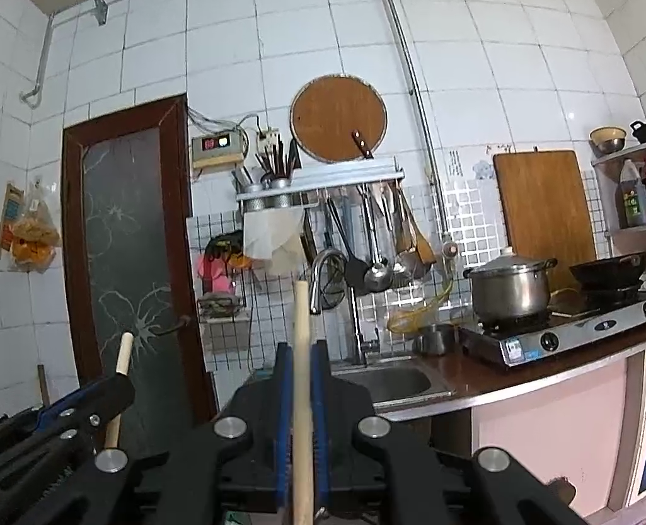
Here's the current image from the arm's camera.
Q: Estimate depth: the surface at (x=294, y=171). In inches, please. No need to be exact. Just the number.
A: 54
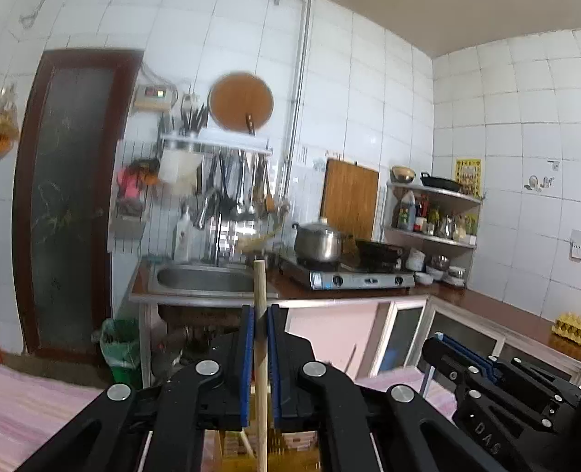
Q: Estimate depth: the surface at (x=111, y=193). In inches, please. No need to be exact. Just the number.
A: 49
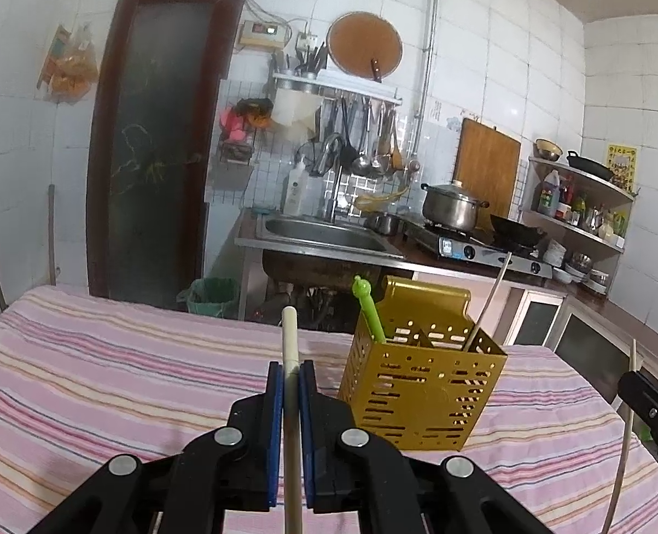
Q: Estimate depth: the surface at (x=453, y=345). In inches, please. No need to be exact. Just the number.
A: 15
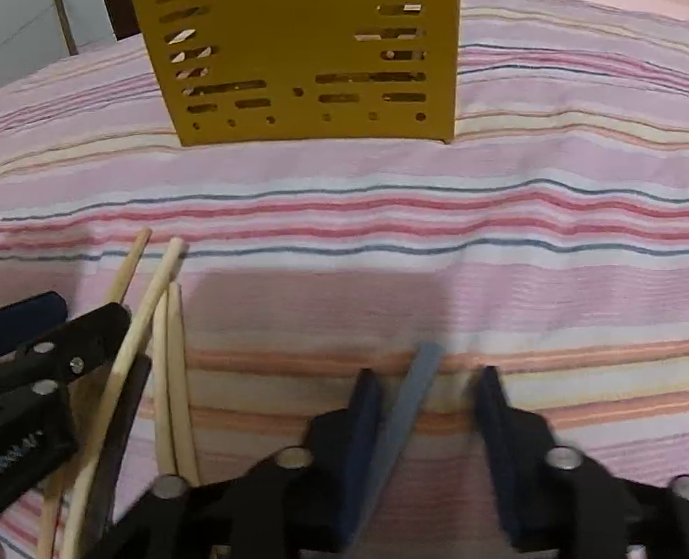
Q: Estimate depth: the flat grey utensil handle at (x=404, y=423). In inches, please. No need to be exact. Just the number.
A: 4
